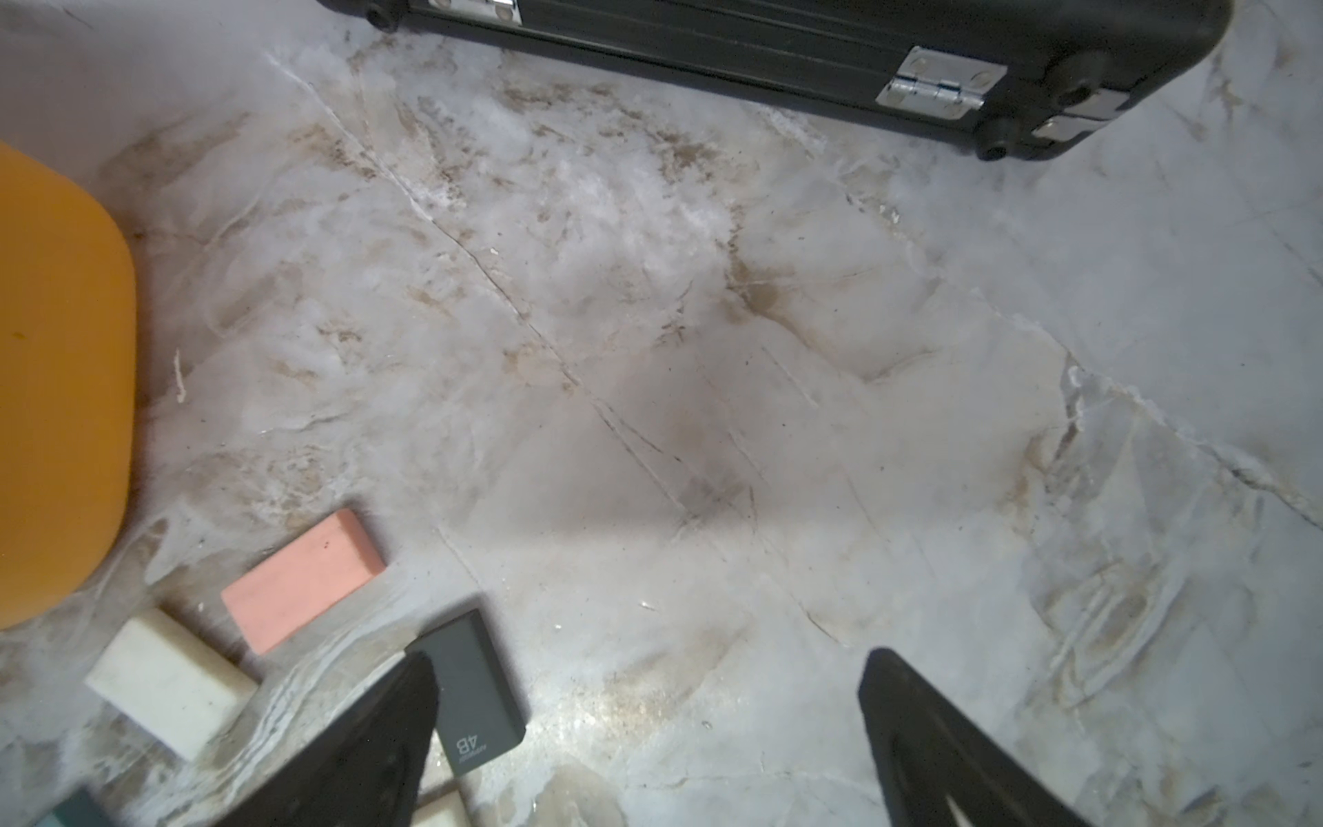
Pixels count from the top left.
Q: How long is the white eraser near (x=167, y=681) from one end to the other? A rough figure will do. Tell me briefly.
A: I'd say 5 cm.
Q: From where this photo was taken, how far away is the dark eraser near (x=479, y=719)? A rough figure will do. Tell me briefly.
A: About 16 cm.
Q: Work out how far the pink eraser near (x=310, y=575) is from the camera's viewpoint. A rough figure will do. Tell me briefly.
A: 16 cm or so.
